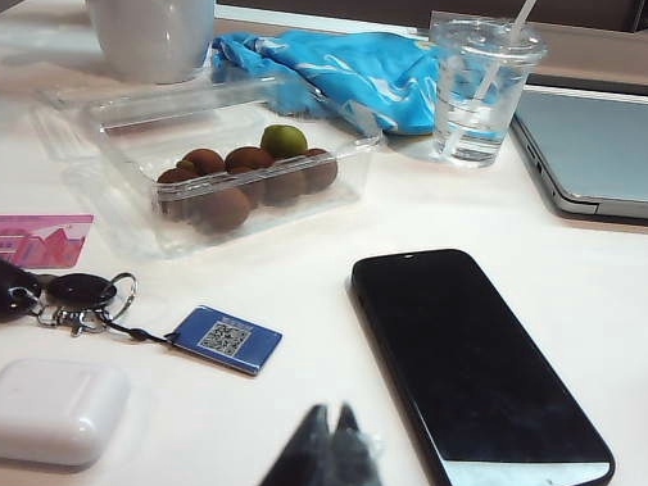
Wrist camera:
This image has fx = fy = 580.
For alignment with the keys near [82, 291], the direction of travel is left.
Depth-wise, along the approach, the keys near [82, 291] lies in front of the fingers by 17.3 centimeters.
